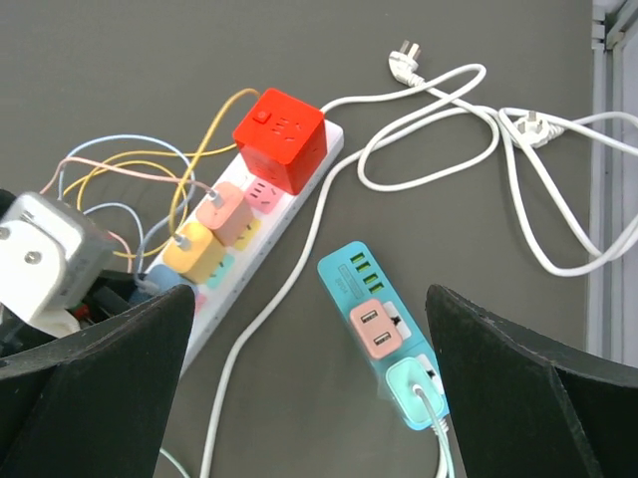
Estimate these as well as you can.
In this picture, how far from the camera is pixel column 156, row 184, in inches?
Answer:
Its depth is about 16.5 inches.
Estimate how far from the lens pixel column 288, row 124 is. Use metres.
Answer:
I'd estimate 0.323 metres.
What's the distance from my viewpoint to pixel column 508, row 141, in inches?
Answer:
About 15.5 inches from the camera.
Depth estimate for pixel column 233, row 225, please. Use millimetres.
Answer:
327 millimetres.
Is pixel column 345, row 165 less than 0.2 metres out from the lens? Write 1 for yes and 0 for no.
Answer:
0
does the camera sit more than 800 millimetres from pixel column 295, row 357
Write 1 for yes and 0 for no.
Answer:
0
